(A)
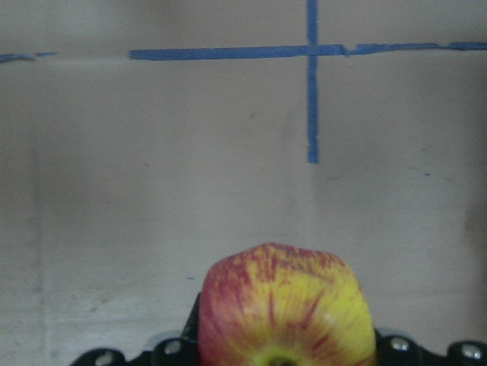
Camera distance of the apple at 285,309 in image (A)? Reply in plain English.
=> The depth of the apple at 285,309 in image (A) is 10.6cm.
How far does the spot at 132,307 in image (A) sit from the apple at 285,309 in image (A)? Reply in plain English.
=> Taking depth into account, the apple at 285,309 in image (A) and the spot at 132,307 in image (A) are 25.5cm apart.
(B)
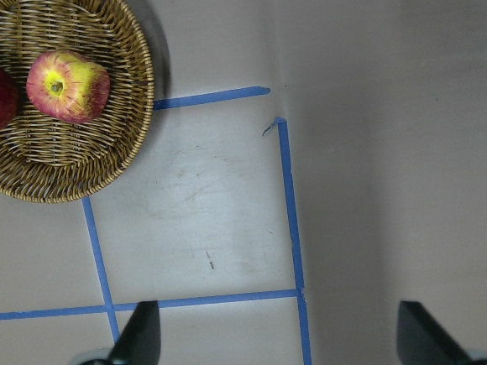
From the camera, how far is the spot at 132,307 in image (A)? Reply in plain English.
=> The range from the camera to the spot at 132,307 in image (A) is 32.2cm.
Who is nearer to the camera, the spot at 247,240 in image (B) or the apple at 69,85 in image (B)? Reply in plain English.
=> Checking the spot at 247,240 in image (B) against the apple at 69,85 in image (B), the one with less depth is the apple at 69,85 in image (B).
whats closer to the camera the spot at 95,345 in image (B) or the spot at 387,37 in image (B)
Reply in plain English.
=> Between the spot at 95,345 in image (B) and the spot at 387,37 in image (B), the one that comes first in depth is the spot at 387,37 in image (B).
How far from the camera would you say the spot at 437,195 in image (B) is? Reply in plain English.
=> Relative to the camera, the spot at 437,195 in image (B) sits at a depth of 42.6cm.
